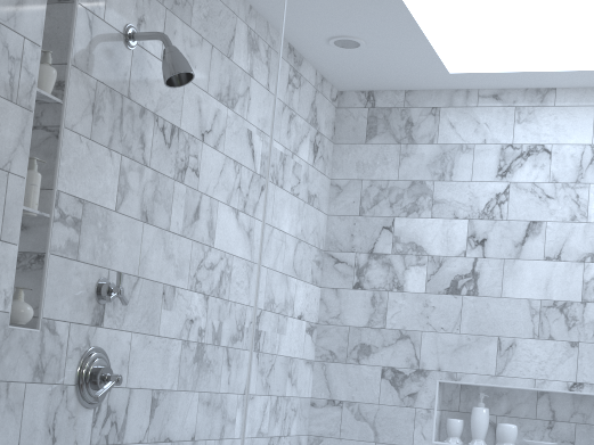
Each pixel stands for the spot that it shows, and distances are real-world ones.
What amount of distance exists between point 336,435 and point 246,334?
0.84 metres

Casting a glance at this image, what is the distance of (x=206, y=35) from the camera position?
6.53 m

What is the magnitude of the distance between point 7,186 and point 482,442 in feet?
9.92

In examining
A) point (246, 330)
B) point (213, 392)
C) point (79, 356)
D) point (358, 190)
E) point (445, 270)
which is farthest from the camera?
point (358, 190)

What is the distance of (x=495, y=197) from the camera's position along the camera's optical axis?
6.55 meters

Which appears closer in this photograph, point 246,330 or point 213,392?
point 213,392

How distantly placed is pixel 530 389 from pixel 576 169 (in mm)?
1556

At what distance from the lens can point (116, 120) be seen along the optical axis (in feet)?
19.5

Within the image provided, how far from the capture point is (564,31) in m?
6.84

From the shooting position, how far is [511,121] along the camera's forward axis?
680cm

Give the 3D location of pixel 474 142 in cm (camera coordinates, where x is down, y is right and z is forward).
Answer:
(-53, 119, 679)

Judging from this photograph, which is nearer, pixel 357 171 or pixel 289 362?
pixel 289 362

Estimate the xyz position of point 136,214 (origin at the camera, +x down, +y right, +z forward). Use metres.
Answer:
(-0.04, -0.90, 5.70)

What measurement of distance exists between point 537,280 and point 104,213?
2627 mm

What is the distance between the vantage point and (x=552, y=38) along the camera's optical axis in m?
6.83

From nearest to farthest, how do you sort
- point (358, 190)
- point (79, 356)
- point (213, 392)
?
point (79, 356) → point (213, 392) → point (358, 190)

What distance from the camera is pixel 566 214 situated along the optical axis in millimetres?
6361

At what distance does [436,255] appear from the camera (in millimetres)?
6436

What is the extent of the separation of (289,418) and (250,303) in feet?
2.36

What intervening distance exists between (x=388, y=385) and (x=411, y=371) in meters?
0.16

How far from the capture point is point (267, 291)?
20.0 ft

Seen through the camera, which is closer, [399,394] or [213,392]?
[213,392]

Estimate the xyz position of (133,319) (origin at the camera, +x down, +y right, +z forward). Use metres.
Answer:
(0.52, -0.87, 5.36)
